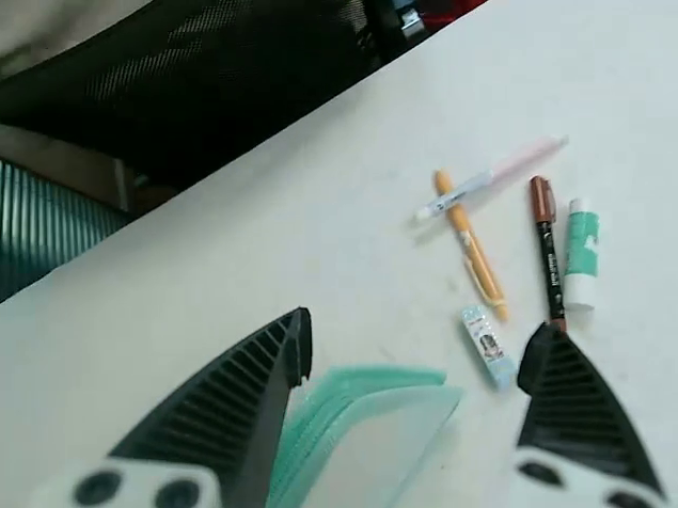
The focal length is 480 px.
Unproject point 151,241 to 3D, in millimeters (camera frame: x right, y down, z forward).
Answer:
(-204, -13, 531)

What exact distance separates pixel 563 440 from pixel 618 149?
360 mm

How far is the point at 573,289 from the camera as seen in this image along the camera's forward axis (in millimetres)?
332

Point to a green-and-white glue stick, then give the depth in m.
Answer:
(582, 254), 0.337 m

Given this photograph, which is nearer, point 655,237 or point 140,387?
point 655,237

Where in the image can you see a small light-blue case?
(487, 342)

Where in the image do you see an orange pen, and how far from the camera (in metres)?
(472, 249), 0.372 metres

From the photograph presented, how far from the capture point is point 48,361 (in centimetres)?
52.9

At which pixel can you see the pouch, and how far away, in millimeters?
[360, 425], 366 millimeters

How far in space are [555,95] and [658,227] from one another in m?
0.14

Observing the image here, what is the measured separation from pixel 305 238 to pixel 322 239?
1.8cm

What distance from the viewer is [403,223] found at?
418mm

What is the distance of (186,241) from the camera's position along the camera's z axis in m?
0.51

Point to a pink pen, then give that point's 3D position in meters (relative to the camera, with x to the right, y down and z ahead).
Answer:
(499,174), at (0.132, -0.065, 0.393)

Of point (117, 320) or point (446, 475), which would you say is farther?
point (117, 320)

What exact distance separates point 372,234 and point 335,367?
0.12m

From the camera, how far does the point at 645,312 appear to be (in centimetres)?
32.3

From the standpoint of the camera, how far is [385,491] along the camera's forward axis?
34.1cm

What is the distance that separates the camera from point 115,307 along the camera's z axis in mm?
516

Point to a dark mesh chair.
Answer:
(210, 84)

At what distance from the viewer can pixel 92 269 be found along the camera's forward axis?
553mm

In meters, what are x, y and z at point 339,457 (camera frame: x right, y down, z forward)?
(0.000, 0.153, 0.364)

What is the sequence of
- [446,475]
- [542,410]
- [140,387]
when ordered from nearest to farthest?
[542,410] < [446,475] < [140,387]
